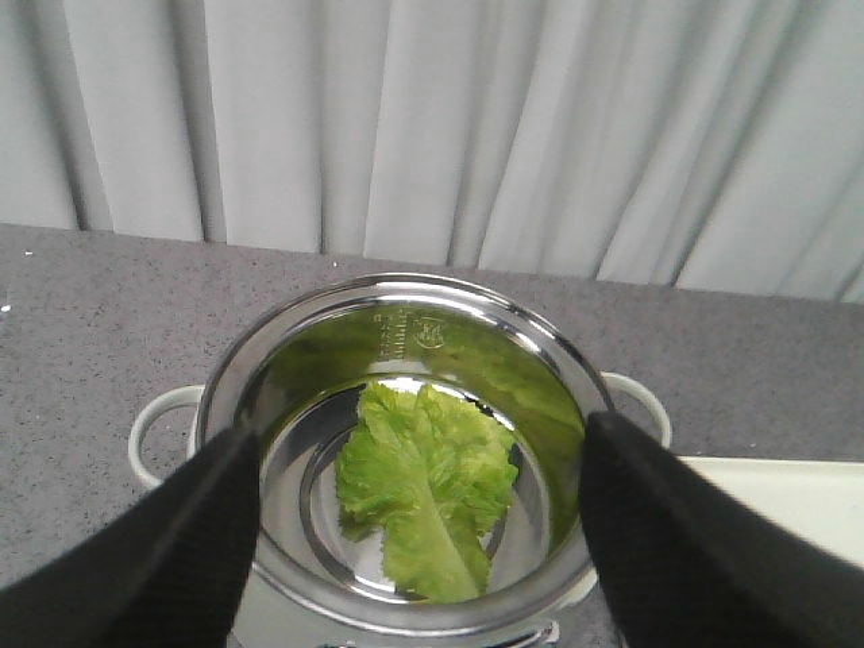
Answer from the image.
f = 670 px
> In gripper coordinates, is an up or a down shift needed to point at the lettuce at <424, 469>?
Shift down.
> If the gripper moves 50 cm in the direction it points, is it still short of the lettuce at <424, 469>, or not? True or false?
false
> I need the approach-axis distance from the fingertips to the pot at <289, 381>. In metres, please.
Approx. 0.279 m.
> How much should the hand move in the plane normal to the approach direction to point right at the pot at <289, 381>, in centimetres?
Move the gripper 7.8 cm left and 13.6 cm down.
